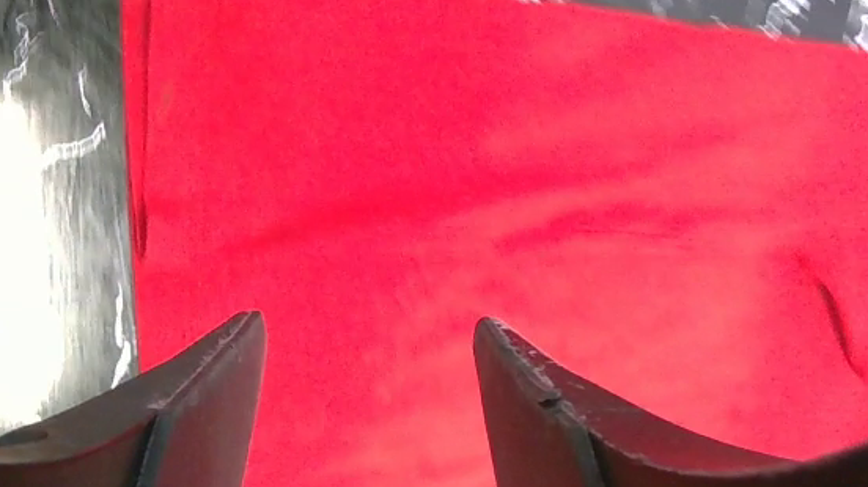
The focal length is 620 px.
Please estimate how far the red cloth at (382, 162) lies ahead of the gripper tips along its pointing axis.
a. 12.9 centimeters
b. 6.5 centimeters
a

how far sideways is the red cloth at (382, 162) from the tool tip
(Unit: cm)
right: 0.4 centimeters

